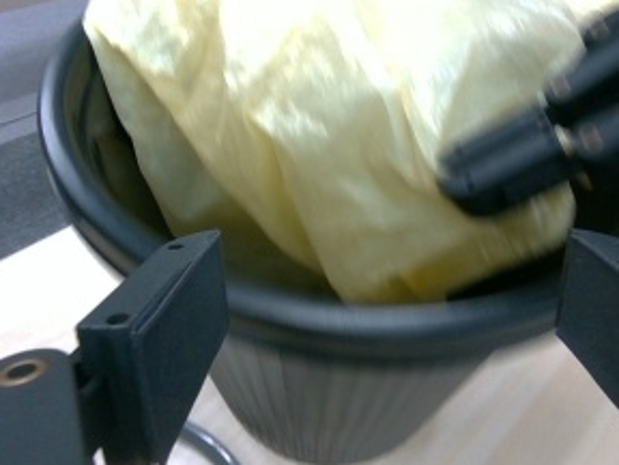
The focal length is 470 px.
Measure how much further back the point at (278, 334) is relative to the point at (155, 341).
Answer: 7.0 centimeters
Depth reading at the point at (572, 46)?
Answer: 16.1 centimeters
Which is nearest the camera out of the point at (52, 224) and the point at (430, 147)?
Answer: the point at (430, 147)
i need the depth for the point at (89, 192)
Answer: 15.6 centimeters
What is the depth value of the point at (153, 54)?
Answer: 18.6 centimeters
